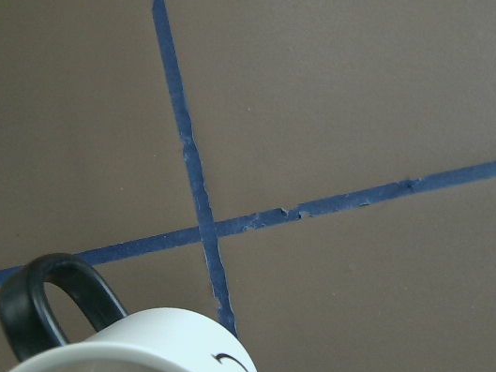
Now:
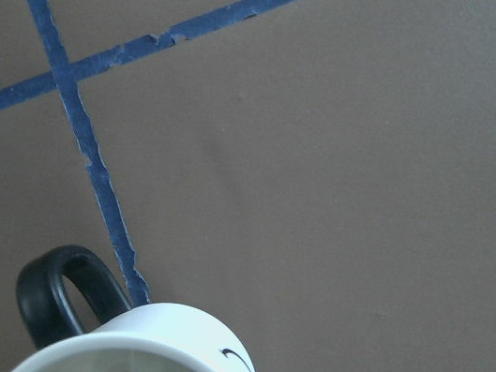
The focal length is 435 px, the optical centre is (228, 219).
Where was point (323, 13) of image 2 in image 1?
[423, 210]
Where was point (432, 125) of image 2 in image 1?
out of view
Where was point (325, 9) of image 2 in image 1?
[426, 207]
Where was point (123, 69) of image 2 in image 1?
[256, 233]
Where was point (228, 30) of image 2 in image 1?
[345, 213]
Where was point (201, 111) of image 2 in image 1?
[316, 275]
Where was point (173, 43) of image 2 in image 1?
[299, 218]
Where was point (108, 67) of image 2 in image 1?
[244, 230]
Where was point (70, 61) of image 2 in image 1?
[215, 220]
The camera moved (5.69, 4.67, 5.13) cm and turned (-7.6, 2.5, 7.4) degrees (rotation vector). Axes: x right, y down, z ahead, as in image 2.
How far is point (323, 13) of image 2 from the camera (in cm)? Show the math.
In image 1: (423, 210)
Lens distortion: small
Without the rotation = (423, 210) rotated by (7.6, -2.5, -7.4) degrees = (397, 129)
Shift in y = 129 - 13 = 116 px
Pixels from centre = 129 - 219 = -90 px
Depth = (focal length × move down - pixels from centre × move ahead) / shift = (435 × 4.67 - (-90) × 5.13) / 116 = (2031.45 - (-461.7)) / 116 = 2493.15 / 116 = 21.5 cm
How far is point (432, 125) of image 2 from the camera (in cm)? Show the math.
In image 1: out of view, so can't triangulate
Depth ≈ 21.3 cm
